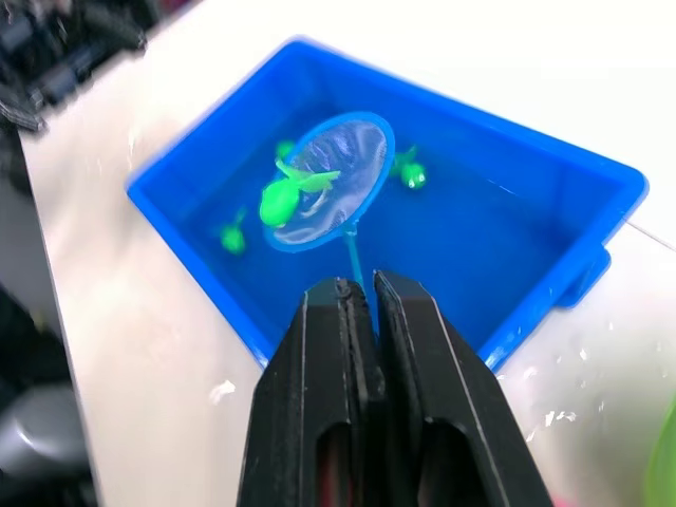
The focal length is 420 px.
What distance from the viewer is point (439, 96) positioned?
25.8 centimetres

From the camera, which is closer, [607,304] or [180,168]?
[607,304]

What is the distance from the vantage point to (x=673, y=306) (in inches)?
8.82

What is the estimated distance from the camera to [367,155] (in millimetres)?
197

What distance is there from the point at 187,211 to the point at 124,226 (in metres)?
0.124

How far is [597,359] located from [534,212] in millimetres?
92

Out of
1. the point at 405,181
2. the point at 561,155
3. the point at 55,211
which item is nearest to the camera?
the point at 561,155

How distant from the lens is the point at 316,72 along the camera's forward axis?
349 millimetres

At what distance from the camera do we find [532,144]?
0.223m

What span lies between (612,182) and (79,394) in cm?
40.9

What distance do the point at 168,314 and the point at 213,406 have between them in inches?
3.74

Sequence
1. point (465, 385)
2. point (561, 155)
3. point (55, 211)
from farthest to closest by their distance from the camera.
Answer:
point (55, 211)
point (561, 155)
point (465, 385)

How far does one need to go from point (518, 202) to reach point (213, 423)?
251 mm

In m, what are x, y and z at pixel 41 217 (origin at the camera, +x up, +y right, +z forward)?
(0.042, -0.368, 0.505)

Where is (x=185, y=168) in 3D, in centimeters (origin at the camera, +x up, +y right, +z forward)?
(6.8, -12.6, 33.8)

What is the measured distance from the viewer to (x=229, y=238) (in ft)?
1.074

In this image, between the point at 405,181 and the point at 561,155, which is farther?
the point at 405,181

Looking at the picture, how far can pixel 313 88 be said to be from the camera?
0.369 meters

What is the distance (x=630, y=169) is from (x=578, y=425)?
134mm

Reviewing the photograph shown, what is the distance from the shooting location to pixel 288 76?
0.355 metres

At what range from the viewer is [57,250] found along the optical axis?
457 mm

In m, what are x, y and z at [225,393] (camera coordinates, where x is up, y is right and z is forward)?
(-0.100, -0.079, 0.287)
